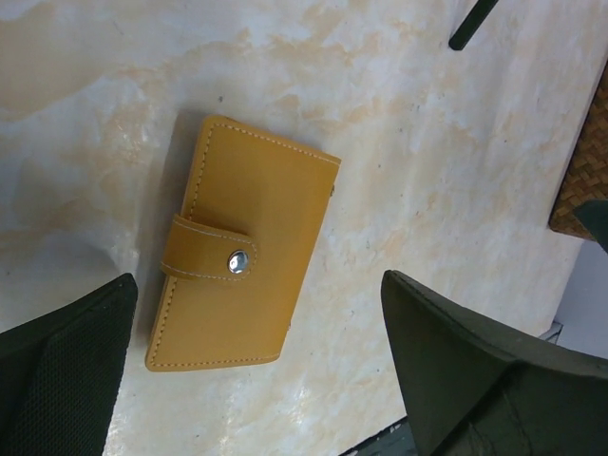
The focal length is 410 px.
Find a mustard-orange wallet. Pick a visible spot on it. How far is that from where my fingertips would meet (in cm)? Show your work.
Where the fingertips would meet: at (261, 281), depth ≈ 14.9 cm
Mustard-orange wallet: at (247, 222), depth ≈ 17.0 cm
Ahead = object depth - fingertip depth = 17.0 - 14.9 = 2.1 cm
Right of the fingertips ≈ -0.6 cm
Down from the fingertips ≈ -2.1 cm
Total distance = √(ahead² + right² + down²) = √(2.1² + (-0.6)² + (-2.1)²) = 3.0 cm
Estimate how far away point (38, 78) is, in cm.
12.0
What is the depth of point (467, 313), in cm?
10.4
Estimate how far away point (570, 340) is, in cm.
71.4
